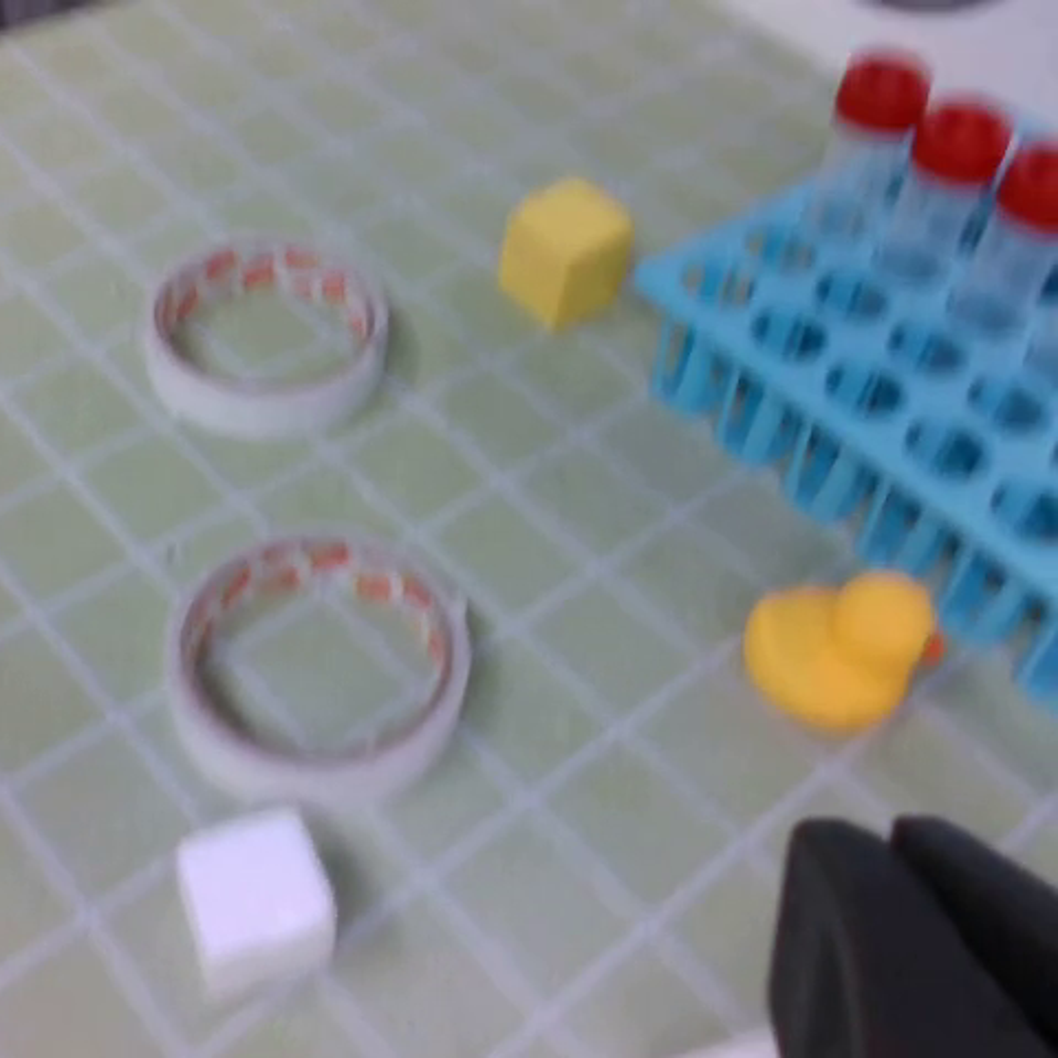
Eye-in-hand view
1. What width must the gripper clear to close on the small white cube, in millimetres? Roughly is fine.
40 mm
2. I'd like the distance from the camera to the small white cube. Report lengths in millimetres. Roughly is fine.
363 mm
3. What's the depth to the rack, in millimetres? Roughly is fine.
489 mm
